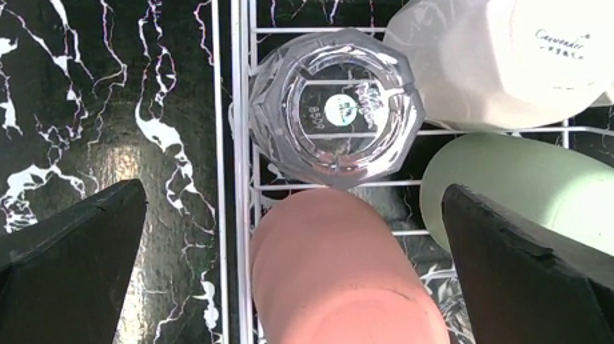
To push the pale green tumbler off the nearer of the photo's left and right edges, which side of it do I poke, right or left? left
If a tool sits on the right side of the pale green tumbler in the camera's view and pushes it sideways, will the pale green tumbler move away from the gripper? no
